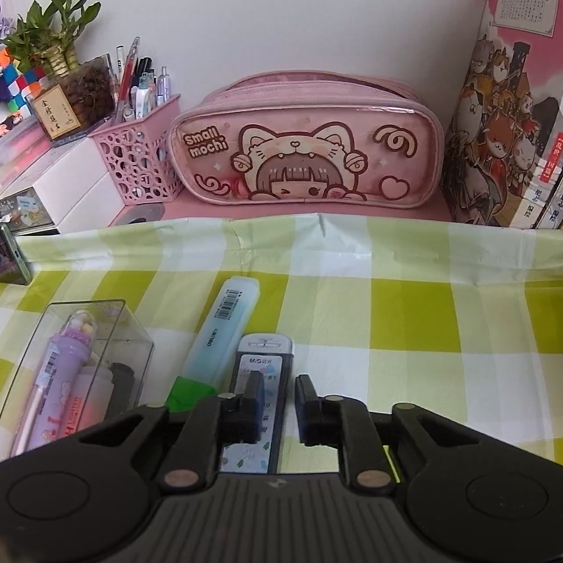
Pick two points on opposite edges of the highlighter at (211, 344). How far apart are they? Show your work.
Actual size ≈ 2.4 cm
Endpoints: (196, 337), (234, 355)
Size in pixels = sqrt((234 - 196)^2 + (355 - 337)^2) = 42 px
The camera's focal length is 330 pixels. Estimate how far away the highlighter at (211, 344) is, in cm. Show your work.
Distance = focal length * actual size / size in pixels = 330 * 2.4 / 42 = 18.9 cm
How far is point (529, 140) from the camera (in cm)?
12.0
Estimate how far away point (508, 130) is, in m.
0.142
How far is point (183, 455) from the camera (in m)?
0.064
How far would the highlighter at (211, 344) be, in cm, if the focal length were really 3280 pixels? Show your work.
Distance = focal length * actual size / size in pixels = 3280 * 2.4 / 42 = 187.4 cm
